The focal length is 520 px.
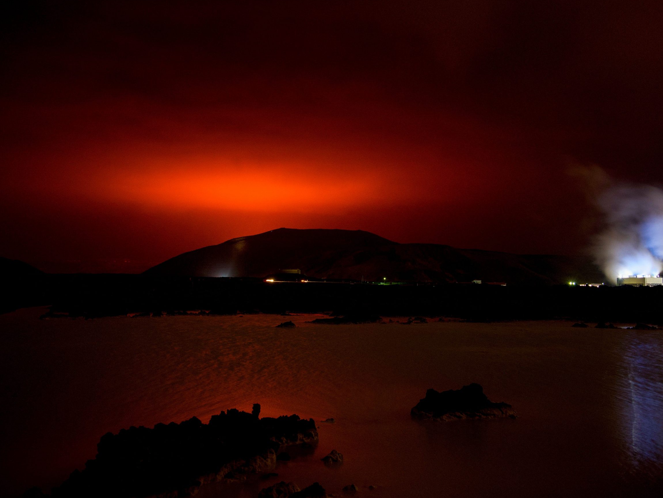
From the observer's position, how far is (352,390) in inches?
409

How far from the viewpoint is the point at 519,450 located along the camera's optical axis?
7086 millimetres

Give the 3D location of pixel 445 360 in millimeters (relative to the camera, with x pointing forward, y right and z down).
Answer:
(14039, 3098, 3030)

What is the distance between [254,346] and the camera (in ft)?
53.8

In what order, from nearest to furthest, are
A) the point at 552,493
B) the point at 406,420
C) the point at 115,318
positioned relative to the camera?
the point at 552,493
the point at 406,420
the point at 115,318

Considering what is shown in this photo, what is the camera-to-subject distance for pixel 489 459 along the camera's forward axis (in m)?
6.80

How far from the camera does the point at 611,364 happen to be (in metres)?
13.6

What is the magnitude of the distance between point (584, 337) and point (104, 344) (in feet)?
56.2

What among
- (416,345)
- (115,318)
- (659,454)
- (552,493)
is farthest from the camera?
(115,318)

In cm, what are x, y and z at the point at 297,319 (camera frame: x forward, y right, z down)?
(2777, -182, 377)

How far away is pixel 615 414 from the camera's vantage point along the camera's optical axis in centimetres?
891

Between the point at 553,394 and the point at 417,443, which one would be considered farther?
the point at 553,394

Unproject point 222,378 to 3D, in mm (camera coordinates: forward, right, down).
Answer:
(11610, -2417, 2893)

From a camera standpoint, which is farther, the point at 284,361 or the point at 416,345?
the point at 416,345

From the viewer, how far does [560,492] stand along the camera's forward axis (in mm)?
5831

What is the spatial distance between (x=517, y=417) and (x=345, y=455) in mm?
3399

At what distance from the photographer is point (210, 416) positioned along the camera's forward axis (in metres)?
8.06

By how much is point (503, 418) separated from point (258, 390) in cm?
469

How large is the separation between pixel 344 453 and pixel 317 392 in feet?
11.4

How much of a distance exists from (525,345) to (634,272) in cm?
7032

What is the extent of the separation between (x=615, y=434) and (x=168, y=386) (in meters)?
8.27

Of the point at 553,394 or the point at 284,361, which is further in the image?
the point at 284,361

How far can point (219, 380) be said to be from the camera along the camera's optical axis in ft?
37.6
